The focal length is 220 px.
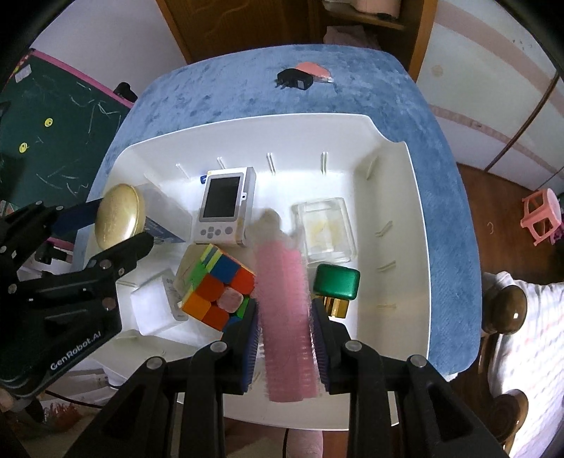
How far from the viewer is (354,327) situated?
18.5 centimetres

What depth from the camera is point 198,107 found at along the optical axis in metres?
0.297

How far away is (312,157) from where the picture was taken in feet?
0.685

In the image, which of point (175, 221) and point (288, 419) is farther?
point (175, 221)

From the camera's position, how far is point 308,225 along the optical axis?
0.707 feet

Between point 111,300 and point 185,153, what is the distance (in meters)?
0.183

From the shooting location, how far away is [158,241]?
0.218 metres

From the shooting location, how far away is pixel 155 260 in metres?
0.228

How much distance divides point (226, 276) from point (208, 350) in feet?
0.253

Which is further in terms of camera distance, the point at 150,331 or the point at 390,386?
the point at 150,331

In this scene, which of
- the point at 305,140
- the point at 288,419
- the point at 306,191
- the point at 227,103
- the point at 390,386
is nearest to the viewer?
the point at 390,386

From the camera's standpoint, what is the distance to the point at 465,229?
0.629 feet

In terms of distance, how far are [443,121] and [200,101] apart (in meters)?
0.990

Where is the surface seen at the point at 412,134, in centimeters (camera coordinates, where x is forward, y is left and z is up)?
(23.3, -17.6, 16.0)

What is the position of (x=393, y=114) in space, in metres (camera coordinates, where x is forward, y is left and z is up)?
(0.246, -0.159, 0.197)

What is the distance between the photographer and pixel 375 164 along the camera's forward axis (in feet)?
0.636

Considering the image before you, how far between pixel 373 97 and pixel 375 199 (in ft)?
0.648
